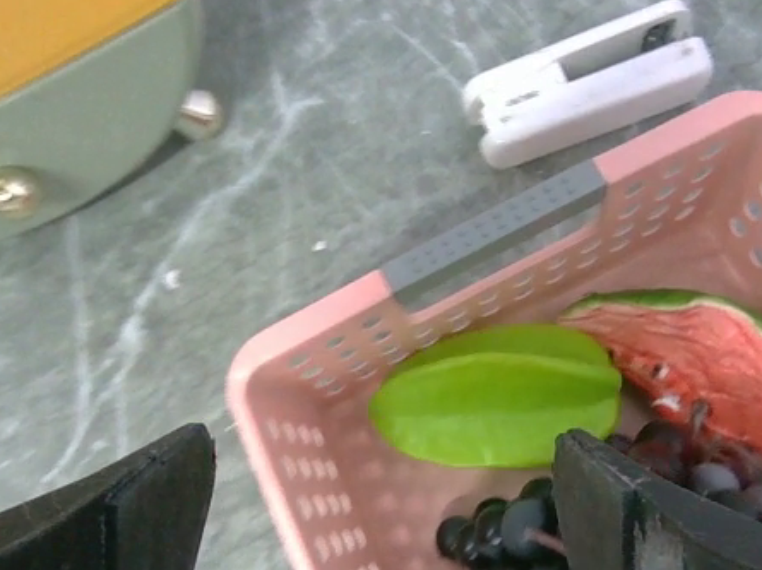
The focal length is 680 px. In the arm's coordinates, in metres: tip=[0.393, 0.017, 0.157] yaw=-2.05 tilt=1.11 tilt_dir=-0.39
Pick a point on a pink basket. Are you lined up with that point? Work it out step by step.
Pink basket: pixel (732, 202)
Going straight down, the gripper lands at: (452, 465)
Offset right in the picture ≈ 0.111 m
Offset up in the picture ≈ 0.101 m
Picture right, in the arm's axes = (cos(yaw), sin(yaw)) = (cos(-2.05), sin(-2.05)) = (-0.461, -0.887)
Picture up, in the arm's axes = (-sin(yaw), cos(yaw)) = (0.887, -0.461)
Move = offset right × picture right + offset up × picture up = 0.111 × (-0.461, -0.887) + 0.101 × (0.887, -0.461) = (0.038, -0.145) m
New position = tip + move = (0.393, 0.017) + (0.038, -0.145) = (0.431, -0.128) m
Length of the move = √(0.038² + (-0.145)²) = 0.150 m
Lined up (within 0.02 m)? 0.150 ≥ 0.02, so no
